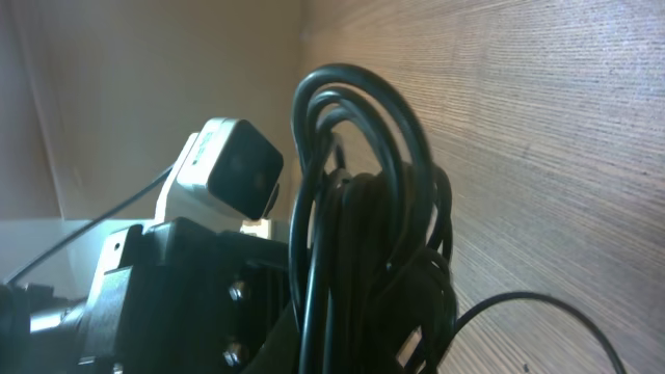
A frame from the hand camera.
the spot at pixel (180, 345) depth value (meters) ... 0.11
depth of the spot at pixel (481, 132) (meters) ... 0.27
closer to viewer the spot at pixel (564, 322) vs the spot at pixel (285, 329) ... spot at pixel (285, 329)
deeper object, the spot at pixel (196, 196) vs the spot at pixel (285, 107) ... spot at pixel (285, 107)
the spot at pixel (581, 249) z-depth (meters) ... 0.20
